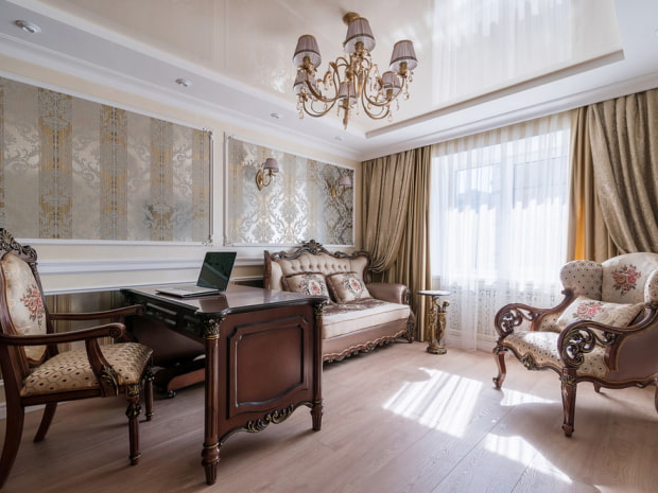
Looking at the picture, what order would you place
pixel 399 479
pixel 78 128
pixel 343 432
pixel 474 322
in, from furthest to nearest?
pixel 474 322 → pixel 78 128 → pixel 343 432 → pixel 399 479

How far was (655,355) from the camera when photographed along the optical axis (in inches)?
82.9

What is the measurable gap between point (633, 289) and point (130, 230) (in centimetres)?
392

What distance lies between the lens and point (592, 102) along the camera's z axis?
9.91 ft

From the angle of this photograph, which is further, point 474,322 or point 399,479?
point 474,322

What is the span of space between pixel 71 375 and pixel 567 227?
3939 mm

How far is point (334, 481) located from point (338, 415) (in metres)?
0.65

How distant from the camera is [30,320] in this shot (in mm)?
1739

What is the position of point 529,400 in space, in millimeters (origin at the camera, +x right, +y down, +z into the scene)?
(1495, 1151, 2470)

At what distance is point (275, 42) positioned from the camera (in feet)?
8.04

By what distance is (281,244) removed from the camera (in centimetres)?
387

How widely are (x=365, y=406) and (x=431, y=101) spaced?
292 centimetres

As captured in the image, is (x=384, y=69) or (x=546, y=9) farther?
(x=384, y=69)

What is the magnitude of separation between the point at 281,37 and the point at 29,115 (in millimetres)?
1876

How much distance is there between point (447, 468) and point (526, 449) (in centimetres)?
53

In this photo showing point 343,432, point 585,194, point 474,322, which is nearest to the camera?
point 343,432

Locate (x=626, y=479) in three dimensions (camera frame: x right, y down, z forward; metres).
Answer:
(1.45, 1.14, 1.61)

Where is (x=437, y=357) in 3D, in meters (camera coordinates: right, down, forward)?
(1.14, 1.17, 3.47)

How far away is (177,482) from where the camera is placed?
1561 millimetres

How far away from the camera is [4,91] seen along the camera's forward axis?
220 centimetres

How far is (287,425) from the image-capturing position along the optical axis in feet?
6.85

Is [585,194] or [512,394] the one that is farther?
[585,194]

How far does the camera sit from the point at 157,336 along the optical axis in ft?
8.23
